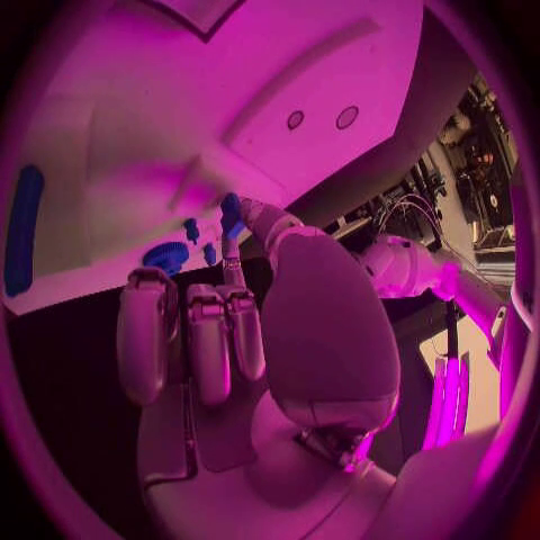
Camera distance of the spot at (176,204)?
approximately 0.103 meters
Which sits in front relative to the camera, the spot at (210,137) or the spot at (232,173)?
the spot at (210,137)
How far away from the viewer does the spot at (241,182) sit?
approximately 0.121 meters
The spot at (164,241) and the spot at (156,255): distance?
approximately 0.016 meters
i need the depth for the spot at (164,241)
approximately 0.148 meters
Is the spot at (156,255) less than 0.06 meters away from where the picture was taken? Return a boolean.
false
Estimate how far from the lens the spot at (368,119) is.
approximately 0.095 meters
